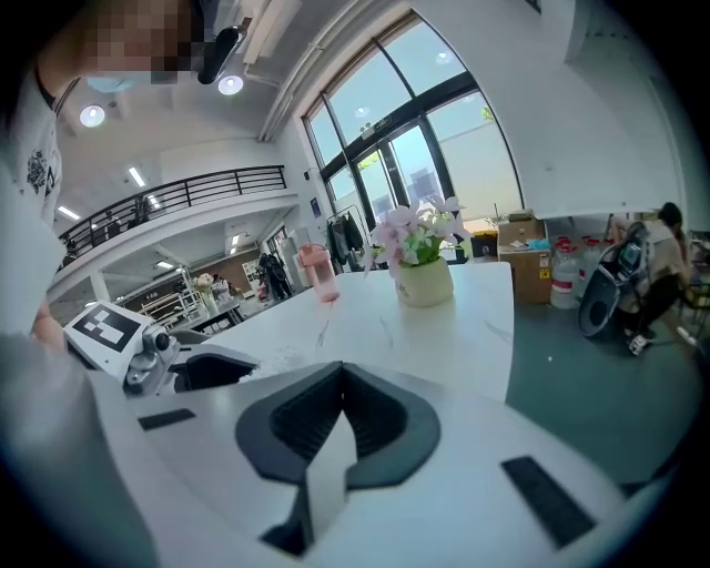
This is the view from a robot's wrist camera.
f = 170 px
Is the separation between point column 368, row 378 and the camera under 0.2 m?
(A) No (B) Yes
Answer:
(B)
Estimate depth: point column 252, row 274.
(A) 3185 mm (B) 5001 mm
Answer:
(B)
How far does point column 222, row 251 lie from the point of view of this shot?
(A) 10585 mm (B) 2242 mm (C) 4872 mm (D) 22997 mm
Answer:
(C)
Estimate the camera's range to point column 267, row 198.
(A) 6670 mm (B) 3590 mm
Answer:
(B)
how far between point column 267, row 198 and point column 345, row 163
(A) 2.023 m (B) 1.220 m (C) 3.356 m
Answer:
(A)
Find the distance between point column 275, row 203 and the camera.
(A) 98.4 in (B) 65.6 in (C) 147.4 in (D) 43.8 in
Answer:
(C)
